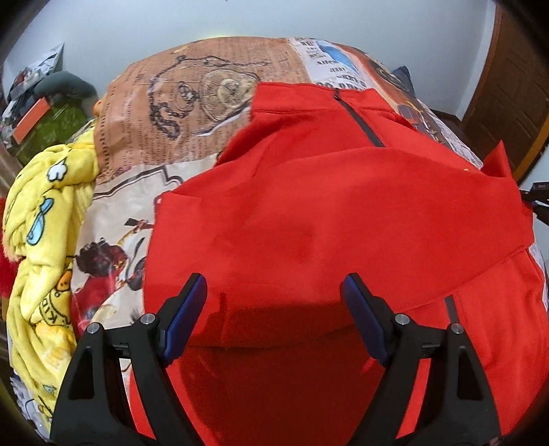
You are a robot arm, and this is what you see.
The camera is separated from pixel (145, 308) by 16.8 centimeters.
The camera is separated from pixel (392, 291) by 12.0 centimeters.
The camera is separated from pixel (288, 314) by 12.5 centimeters.
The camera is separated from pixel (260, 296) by 13.8 centimeters.
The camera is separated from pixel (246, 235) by 18.8 centimeters.
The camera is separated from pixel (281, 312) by 12.7 centimeters.
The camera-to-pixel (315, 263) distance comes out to 14.0 centimeters.
